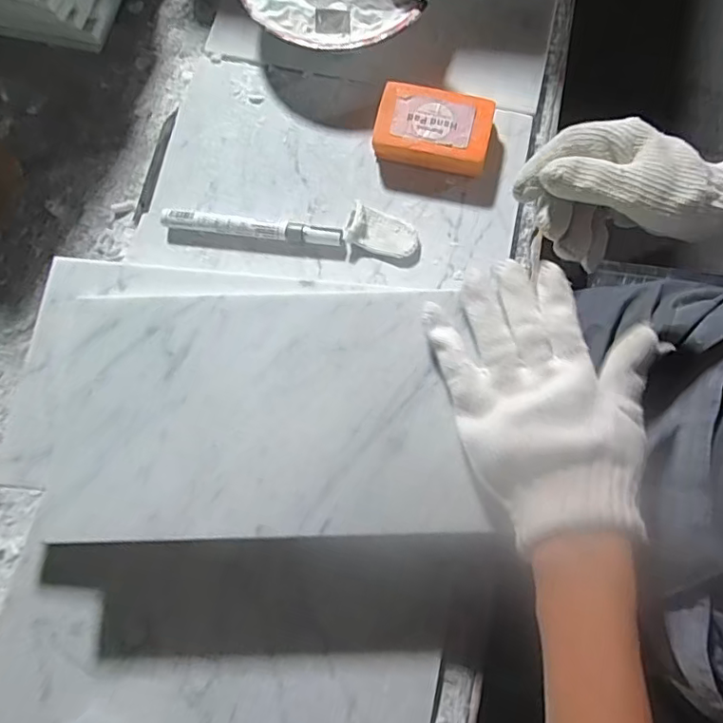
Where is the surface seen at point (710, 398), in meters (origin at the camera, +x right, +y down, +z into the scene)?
(0.233, 0.025, 0.353)

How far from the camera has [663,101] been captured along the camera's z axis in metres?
1.31

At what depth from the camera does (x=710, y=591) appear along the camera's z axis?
34.0 centimetres

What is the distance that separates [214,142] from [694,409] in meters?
0.43

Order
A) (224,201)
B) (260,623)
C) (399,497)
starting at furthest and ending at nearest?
1. (224,201)
2. (260,623)
3. (399,497)

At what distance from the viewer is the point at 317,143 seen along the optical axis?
470mm

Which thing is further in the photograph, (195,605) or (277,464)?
(195,605)

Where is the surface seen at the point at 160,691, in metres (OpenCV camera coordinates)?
(-0.129, 0.214, 0.434)

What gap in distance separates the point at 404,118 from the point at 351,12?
0.347 feet

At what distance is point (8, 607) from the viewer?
18.00 inches

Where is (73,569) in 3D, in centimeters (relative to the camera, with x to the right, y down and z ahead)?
(-19.7, 14.1, 45.4)

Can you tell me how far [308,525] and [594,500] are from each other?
0.17 meters

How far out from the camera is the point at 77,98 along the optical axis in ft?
1.70

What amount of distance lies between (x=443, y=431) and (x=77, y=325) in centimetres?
25.2

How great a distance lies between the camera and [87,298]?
40.6 centimetres

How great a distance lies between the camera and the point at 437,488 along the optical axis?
353 mm

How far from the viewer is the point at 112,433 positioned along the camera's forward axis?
0.39 m

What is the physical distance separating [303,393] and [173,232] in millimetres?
199

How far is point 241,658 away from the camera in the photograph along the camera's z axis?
0.43 metres

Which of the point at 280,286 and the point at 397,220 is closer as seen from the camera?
the point at 280,286

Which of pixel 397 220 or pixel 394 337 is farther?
pixel 397 220

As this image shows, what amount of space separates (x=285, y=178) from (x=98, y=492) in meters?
0.27

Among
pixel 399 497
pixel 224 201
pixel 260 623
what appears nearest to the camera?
pixel 399 497
